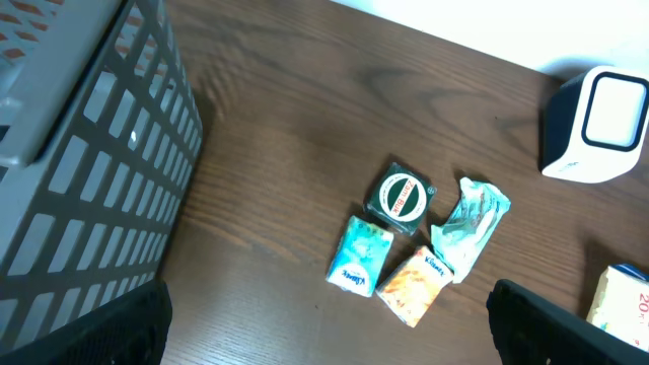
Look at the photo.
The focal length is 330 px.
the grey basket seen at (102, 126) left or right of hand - left
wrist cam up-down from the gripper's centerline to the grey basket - 1.0 inches up
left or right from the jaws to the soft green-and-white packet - right
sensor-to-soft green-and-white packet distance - 14.3 inches
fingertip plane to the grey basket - 3.4 inches
